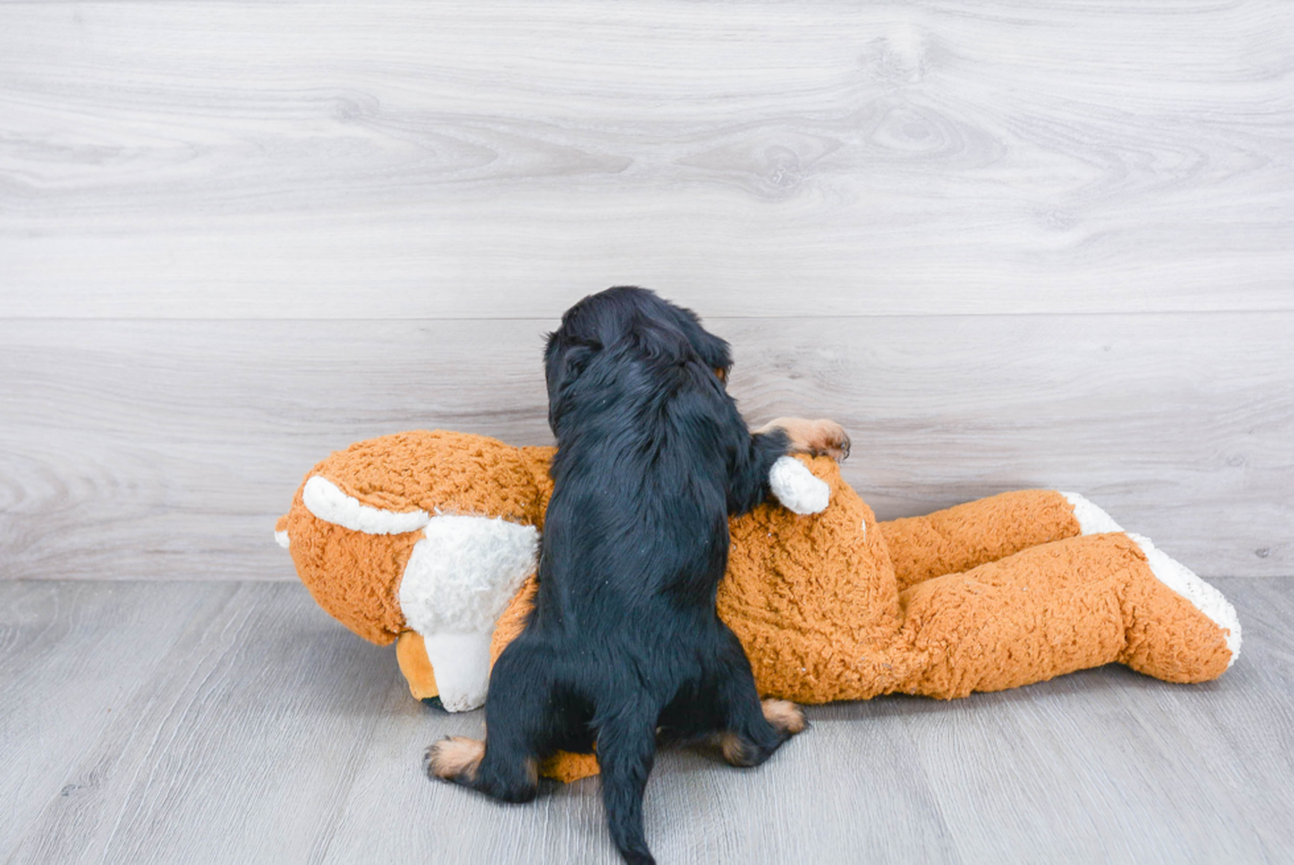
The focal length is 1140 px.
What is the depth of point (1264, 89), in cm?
73.1
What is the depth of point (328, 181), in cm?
74.8
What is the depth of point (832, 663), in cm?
65.3
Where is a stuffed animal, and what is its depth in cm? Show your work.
Pixel: (778, 584)
Endpoints: (276, 531), (1233, 617)
Size in the image = √((1233 - 276)² + (617 - 531)²) = 961 px
Actual size ≈ 56.0 cm
Depth = focal length × actual size / size in the image = 1140 × 56.0 / 961 = 66.4 cm
